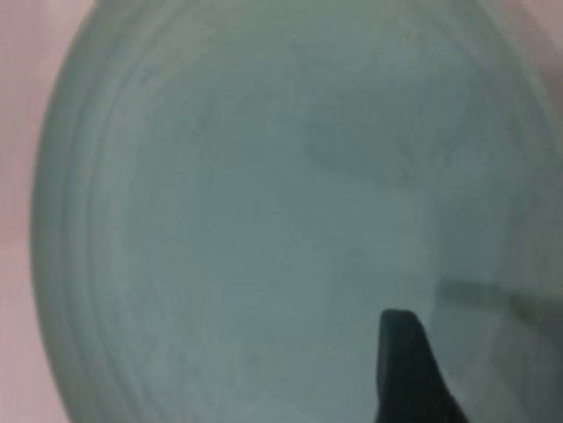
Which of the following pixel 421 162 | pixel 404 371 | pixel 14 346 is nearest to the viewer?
pixel 404 371

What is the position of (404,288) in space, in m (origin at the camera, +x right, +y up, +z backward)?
(0.035, -0.020, -0.149)

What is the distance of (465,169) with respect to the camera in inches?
5.40

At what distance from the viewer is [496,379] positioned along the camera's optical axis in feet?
0.44

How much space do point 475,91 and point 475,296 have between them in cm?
5.2

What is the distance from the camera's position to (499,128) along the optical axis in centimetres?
13.2

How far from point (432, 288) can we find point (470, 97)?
0.166ft

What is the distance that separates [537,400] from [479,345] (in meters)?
0.02

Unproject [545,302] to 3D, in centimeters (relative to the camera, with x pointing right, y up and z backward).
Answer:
(6.4, -2.0, -12.8)

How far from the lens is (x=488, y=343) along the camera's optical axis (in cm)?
13.6

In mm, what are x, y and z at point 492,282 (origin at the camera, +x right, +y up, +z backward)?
(54, -17, -135)

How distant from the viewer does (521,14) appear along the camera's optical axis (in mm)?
127

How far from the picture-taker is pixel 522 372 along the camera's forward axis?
0.13 metres

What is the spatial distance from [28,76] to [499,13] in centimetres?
21.6

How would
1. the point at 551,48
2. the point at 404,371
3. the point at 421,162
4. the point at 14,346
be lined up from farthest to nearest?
the point at 14,346
the point at 421,162
the point at 551,48
the point at 404,371

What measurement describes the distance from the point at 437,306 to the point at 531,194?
37 mm

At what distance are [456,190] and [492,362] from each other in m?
0.04

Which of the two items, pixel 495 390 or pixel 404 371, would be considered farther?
pixel 495 390

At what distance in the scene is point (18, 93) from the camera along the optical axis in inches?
10.43

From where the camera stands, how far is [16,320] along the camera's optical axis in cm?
27.9

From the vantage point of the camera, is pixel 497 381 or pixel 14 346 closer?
pixel 497 381

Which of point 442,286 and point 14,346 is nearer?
point 442,286

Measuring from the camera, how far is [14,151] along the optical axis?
270 millimetres
